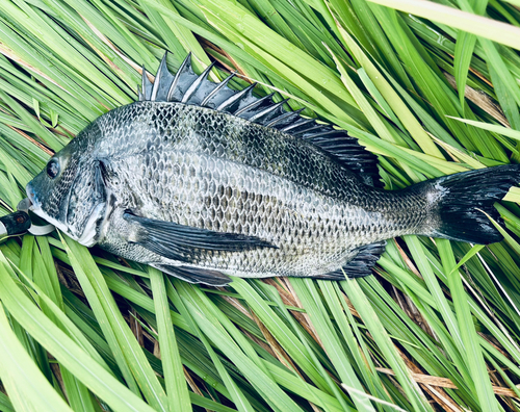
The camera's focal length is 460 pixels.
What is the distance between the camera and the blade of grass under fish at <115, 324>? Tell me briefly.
The camera is 375 mm from the blade of grass under fish at <115, 324>.
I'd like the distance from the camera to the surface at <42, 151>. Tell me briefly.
Close to 450 mm.
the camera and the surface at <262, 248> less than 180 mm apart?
no
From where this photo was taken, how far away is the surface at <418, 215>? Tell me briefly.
That's 417 mm.
